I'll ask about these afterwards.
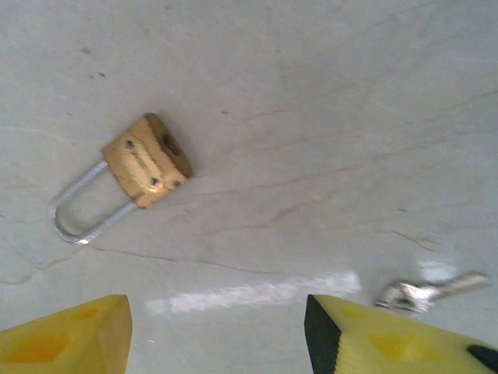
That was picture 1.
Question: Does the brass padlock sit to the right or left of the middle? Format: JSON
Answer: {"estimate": "left"}

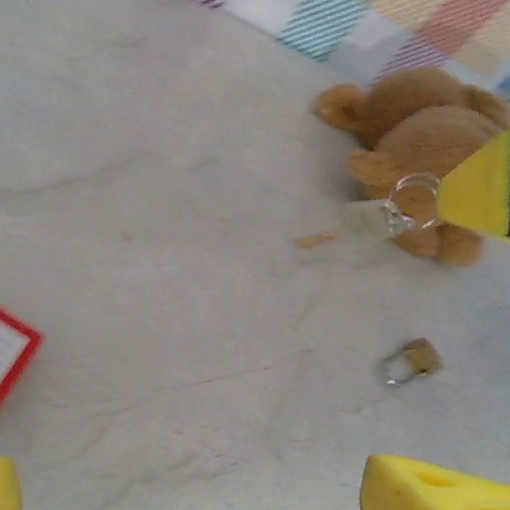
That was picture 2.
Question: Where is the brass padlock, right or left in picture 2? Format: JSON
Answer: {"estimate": "right"}

